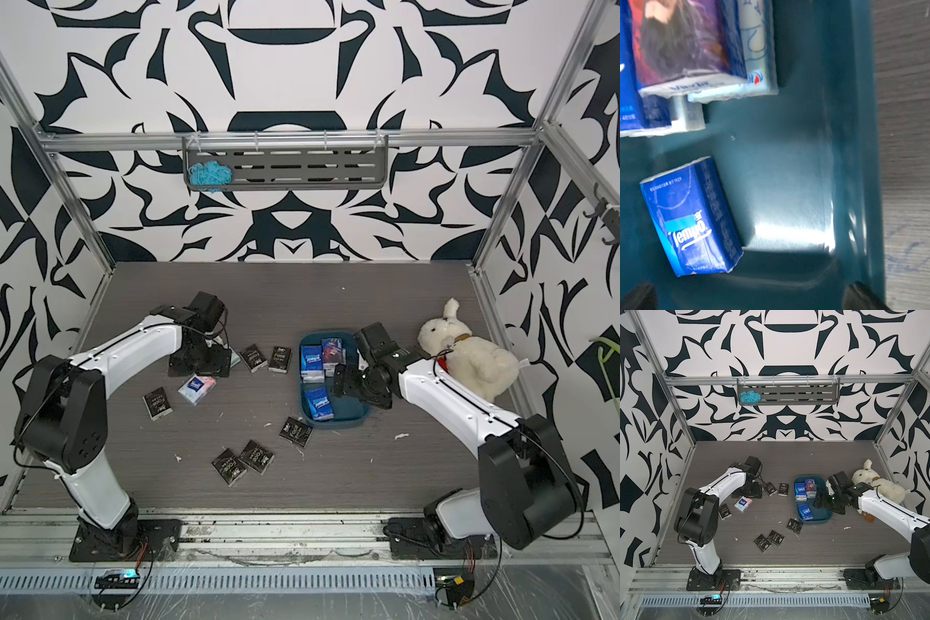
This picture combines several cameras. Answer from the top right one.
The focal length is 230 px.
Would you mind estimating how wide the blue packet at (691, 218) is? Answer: 5.3 cm
